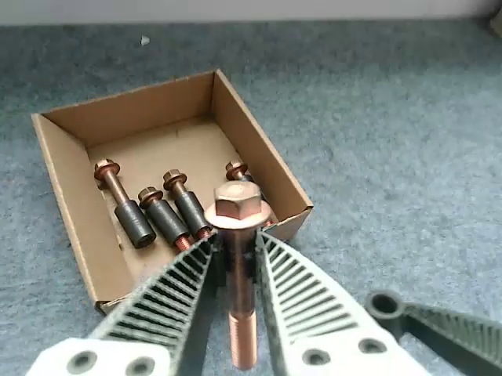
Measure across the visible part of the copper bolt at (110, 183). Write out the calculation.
Real size: about 3.6 cm
Endpoints: (103, 159), (116, 202)
Apparent size = sqrt((116 - 103)^2 + (202 - 159)^2) = 45 px
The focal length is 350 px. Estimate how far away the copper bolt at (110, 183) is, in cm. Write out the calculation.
Distance from the camera = focal length * real size / apparent size = 350 * 3.6 / 45 = 28.0 cm
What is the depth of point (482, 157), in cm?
37.4
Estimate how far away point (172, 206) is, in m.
0.287
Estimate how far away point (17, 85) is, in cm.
33.1
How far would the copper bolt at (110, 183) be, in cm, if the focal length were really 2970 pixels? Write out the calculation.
Distance from the camera = focal length * real size / apparent size = 2970 * 3.6 / 45 = 237.6 cm
